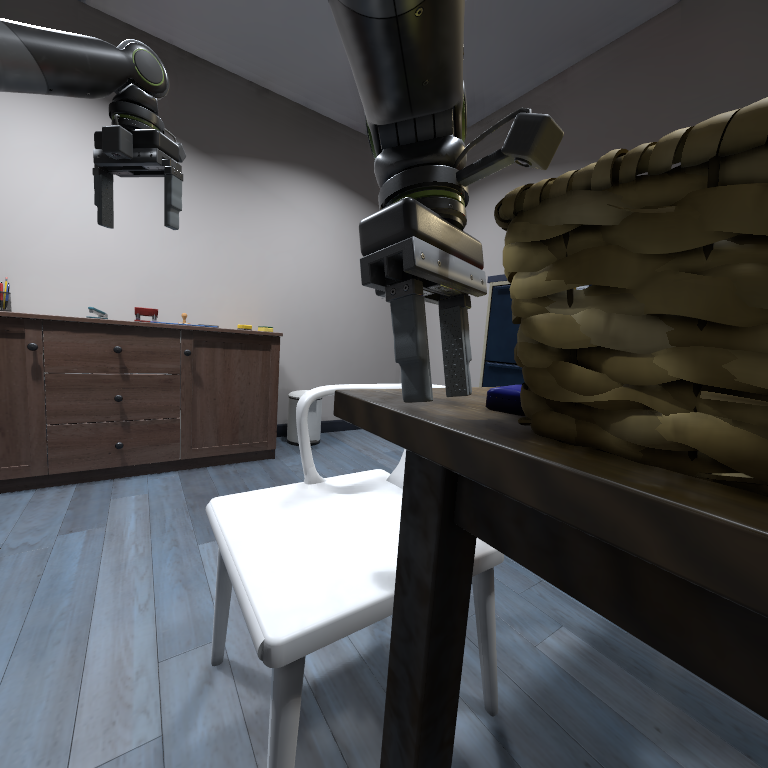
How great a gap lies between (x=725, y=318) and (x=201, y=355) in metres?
2.11

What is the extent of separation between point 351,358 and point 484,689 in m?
2.47

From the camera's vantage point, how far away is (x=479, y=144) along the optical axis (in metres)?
2.54

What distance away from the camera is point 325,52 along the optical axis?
2.03 metres

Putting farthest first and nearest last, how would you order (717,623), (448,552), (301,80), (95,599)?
(301,80), (95,599), (448,552), (717,623)

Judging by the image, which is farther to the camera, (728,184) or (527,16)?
(527,16)

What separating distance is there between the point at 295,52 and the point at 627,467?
2.80 metres

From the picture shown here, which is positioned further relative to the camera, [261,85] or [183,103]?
[261,85]

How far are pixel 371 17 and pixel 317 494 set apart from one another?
0.83 metres

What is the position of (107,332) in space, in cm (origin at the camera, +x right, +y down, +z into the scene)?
(-131.0, -24.4, 166.7)

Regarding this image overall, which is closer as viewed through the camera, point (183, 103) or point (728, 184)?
point (728, 184)

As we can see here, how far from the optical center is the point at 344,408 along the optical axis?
310 millimetres

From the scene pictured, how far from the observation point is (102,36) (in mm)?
1884

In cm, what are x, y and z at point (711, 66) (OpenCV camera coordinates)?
(140.7, -136.4, 151.2)

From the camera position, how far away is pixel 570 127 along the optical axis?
6.580ft

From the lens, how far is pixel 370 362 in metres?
3.13

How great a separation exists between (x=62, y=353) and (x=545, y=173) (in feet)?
8.97

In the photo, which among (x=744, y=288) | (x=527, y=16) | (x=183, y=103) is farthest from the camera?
(x=183, y=103)

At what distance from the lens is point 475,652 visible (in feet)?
3.03

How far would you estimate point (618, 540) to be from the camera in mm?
133

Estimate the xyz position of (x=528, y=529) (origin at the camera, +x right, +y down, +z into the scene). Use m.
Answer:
(0.094, 0.095, 0.230)

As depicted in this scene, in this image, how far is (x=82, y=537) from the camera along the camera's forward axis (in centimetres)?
128.7

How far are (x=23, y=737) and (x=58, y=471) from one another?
4.288 ft
